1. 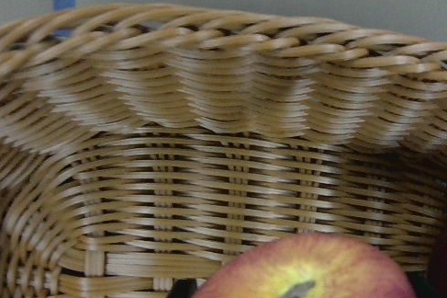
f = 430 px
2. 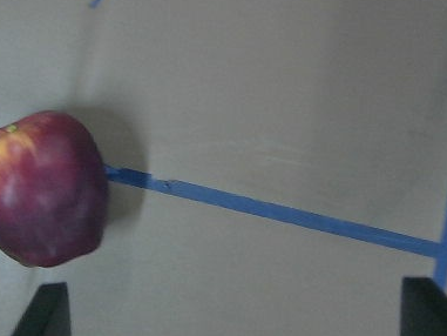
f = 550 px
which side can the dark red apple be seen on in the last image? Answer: left
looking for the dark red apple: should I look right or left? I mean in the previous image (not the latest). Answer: right
